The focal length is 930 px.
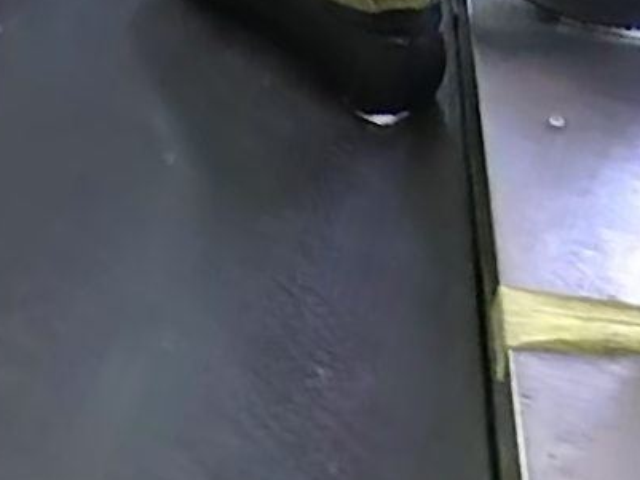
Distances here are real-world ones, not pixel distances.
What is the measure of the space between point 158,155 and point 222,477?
21.9cm

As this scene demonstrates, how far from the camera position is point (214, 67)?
59.9 centimetres

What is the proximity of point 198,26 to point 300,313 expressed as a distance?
25.8cm

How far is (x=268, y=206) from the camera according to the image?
1.700ft

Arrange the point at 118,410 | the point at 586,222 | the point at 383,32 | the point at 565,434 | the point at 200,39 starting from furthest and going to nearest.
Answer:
1. the point at 200,39
2. the point at 383,32
3. the point at 586,222
4. the point at 118,410
5. the point at 565,434

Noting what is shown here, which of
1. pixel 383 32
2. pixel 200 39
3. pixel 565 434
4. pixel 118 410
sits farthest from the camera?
pixel 200 39

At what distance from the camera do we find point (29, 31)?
63.9 cm

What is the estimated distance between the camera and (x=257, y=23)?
2.005ft

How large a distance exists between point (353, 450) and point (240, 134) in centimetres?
22.4

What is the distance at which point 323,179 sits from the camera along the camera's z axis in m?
0.537

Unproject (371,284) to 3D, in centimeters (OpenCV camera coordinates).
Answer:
(2.6, 2.2, 46.9)

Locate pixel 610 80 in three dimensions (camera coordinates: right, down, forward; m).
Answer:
(0.180, -0.099, 0.570)

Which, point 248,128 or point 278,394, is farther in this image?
point 248,128

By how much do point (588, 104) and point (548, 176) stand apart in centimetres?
7.8

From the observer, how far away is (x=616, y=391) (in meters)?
0.383

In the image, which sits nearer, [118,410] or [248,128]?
[118,410]

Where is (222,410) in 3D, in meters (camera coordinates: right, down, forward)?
(-0.043, 0.075, 0.415)

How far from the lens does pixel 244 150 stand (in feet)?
1.799

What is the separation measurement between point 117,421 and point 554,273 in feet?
0.684

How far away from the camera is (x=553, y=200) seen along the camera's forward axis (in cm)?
48.0

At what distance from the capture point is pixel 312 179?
0.537 meters
